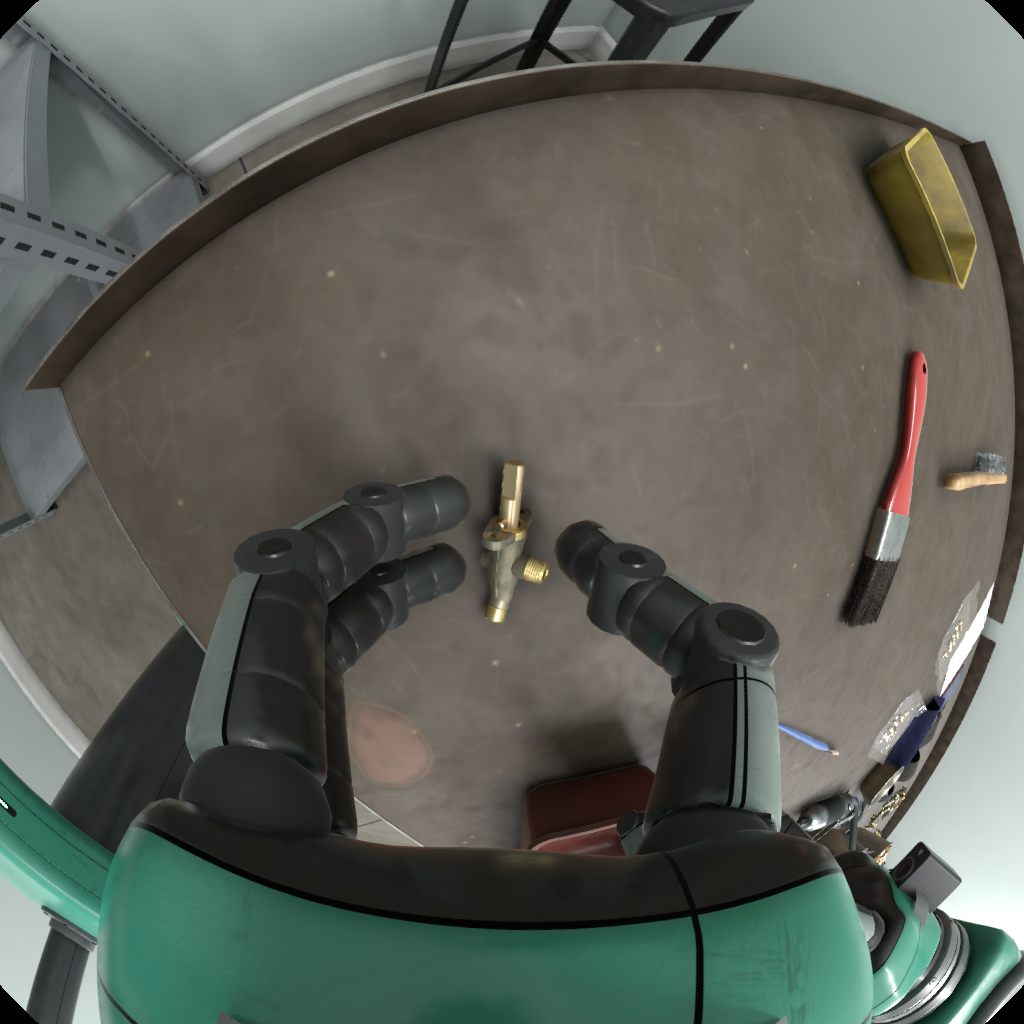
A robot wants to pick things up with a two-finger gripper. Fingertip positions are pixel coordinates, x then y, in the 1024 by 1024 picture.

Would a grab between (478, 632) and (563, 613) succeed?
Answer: No

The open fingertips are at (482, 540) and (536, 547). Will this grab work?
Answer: No

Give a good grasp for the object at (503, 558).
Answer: [[452, 547], [565, 533]]

